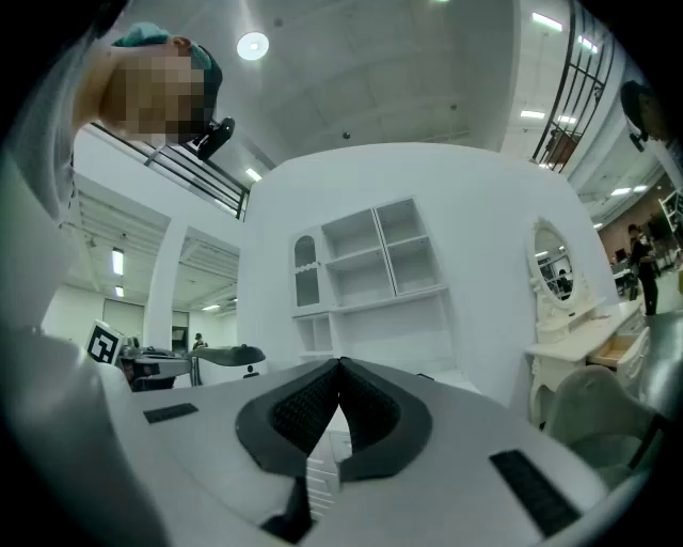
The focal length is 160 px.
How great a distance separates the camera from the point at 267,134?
9.846 ft

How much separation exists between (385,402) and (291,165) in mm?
2818

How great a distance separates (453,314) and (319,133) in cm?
496.0

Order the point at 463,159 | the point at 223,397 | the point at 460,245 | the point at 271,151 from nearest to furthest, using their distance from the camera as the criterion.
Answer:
the point at 223,397 < the point at 460,245 < the point at 463,159 < the point at 271,151

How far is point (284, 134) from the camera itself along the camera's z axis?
3.288 metres

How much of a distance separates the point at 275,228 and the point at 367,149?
56.70 inches

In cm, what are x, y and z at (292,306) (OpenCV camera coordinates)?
(-34.4, 19.4, 106.8)

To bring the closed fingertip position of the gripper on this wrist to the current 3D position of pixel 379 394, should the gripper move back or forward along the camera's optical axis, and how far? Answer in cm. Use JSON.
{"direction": "back", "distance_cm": 4.1}

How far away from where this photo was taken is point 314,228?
117.3 cm

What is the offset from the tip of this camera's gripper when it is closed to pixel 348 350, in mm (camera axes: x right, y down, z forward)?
(45, 474, 994)

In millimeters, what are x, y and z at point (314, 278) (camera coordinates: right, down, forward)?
(-193, 4, 1066)

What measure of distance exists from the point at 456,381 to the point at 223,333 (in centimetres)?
519.5

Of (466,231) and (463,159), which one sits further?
(463,159)

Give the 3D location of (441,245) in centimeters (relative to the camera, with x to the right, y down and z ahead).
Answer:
(69.6, -23.1, 103.1)

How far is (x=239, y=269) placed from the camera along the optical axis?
187.7 cm

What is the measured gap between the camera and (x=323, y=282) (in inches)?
40.43

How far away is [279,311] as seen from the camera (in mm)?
1418

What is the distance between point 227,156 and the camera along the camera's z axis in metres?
2.662

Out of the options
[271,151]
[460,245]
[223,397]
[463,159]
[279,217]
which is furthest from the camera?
[271,151]

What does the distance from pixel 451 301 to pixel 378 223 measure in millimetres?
641

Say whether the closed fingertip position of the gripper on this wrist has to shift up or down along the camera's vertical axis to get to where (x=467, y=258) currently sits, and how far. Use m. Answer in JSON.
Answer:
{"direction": "up", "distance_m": 0.188}

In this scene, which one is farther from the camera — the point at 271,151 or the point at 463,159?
the point at 271,151

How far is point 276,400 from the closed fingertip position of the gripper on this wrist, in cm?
5.5

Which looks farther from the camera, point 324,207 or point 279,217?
point 279,217

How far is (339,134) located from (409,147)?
3.249 meters

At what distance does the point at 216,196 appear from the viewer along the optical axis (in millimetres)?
2075

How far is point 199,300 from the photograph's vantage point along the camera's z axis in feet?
13.061
